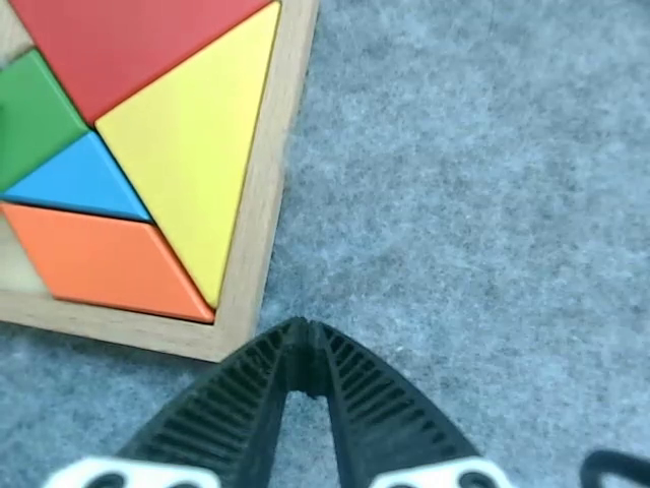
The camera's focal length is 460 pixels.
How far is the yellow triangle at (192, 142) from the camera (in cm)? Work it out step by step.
True size ~ 4.7 cm
Opposite edges: (97, 122), (248, 154)
Apparent size = sqrt((248 - 97)**2 + (154 - 122)**2) = 154 px
Distance = focal length * true size / apparent size = 460 * 4.7 / 154 = 14.0 cm
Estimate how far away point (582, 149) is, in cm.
13.9
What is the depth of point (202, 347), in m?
0.128
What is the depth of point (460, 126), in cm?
14.2
